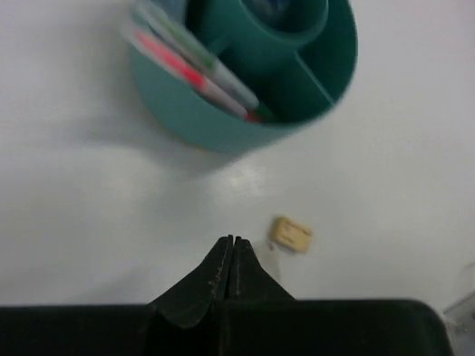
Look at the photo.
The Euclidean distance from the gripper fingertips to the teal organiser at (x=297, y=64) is 135 mm.
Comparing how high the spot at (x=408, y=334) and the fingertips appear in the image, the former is lower.
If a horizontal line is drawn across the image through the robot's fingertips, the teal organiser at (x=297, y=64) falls above it.
